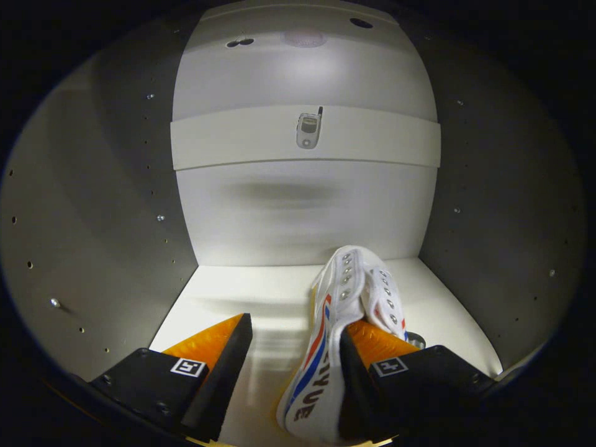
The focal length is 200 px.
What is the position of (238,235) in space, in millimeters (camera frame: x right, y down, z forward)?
(-77, 18, 256)

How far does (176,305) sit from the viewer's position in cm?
19.2

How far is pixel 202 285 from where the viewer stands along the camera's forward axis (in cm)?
23.3

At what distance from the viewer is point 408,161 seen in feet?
0.704

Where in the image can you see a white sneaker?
[349, 292]

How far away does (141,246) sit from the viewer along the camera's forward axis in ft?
0.499

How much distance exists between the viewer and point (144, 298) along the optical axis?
5.51 inches

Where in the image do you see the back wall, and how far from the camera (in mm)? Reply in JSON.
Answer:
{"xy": [290, 216], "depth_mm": 246}

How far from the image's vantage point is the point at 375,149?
21.0 centimetres

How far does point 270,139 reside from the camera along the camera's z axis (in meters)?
0.204

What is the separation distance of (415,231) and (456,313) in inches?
5.76

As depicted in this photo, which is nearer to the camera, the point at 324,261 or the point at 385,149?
the point at 385,149

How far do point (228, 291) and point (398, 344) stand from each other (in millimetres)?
201

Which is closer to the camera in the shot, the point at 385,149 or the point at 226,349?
the point at 226,349

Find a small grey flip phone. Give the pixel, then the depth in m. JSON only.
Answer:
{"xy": [308, 129], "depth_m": 0.200}

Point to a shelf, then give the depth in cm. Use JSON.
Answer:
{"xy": [228, 140], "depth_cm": 20.1}

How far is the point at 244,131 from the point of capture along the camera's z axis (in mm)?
198

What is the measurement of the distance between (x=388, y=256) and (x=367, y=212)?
9.2cm

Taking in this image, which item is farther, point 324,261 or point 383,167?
point 324,261

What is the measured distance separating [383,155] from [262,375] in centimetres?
28.4

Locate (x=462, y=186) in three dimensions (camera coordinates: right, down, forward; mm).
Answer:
(193, -52, 177)
